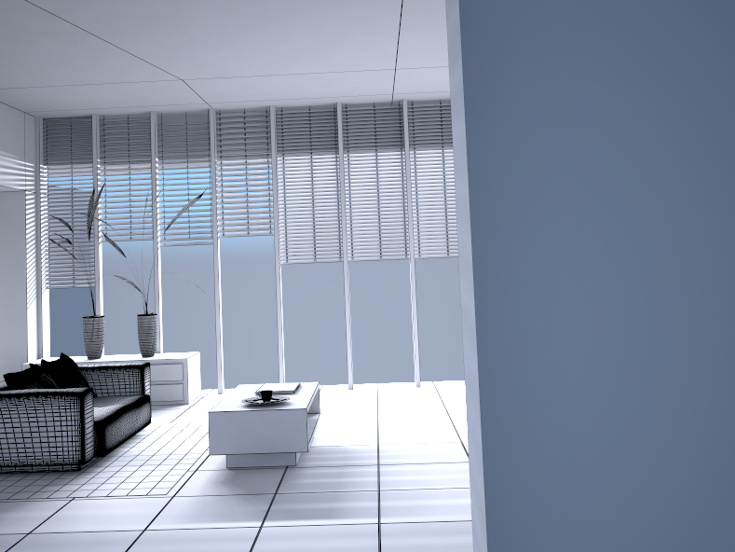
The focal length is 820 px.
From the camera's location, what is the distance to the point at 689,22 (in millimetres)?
2522

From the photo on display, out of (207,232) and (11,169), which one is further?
(207,232)

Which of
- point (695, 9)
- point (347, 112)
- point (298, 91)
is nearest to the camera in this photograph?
point (695, 9)

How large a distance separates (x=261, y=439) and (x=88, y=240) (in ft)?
14.5

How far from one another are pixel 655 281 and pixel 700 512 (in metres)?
0.69

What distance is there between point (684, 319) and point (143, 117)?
7619 millimetres

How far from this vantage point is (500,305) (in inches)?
100

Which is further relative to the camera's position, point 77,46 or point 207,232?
point 207,232

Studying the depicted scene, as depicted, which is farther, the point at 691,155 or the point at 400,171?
the point at 400,171

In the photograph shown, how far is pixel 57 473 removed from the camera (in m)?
5.57

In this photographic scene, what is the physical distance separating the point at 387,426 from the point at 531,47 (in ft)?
15.3

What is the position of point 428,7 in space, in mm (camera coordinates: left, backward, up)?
(-425, -5544, 1846)

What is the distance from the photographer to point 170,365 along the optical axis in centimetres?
817

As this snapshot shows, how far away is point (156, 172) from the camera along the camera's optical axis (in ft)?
28.8

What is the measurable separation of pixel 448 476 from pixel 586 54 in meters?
3.27

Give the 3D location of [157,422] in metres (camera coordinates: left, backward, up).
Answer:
(1.84, -7.27, -1.28)

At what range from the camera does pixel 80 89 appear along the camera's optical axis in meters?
7.51

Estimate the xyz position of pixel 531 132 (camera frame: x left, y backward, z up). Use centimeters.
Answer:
(-51, -253, 44)

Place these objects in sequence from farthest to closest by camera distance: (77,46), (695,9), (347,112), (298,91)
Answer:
1. (347,112)
2. (298,91)
3. (77,46)
4. (695,9)

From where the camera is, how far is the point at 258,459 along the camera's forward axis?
5.55 meters

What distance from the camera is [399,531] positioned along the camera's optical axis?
4.16 metres

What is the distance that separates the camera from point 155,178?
874 cm

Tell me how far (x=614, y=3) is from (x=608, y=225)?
2.27ft
